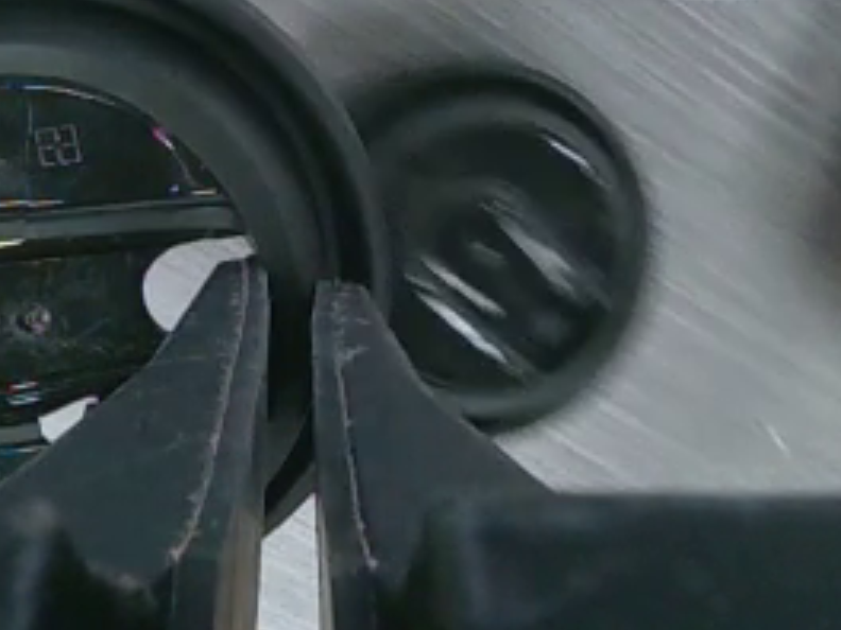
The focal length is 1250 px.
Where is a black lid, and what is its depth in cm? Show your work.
Pixel: (514, 198)
Opposite edges: (487, 70), (544, 415)
Apparent size = sqrt((544 - 487)**2 + (415 - 70)**2) = 350 px
Physical size ~ 7.7 cm
Depth = focal length * physical size / apparent size = 1250 * 7.7 / 350 = 27.5 cm
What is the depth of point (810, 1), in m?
0.343
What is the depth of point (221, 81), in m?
0.145
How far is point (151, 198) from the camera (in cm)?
14.2
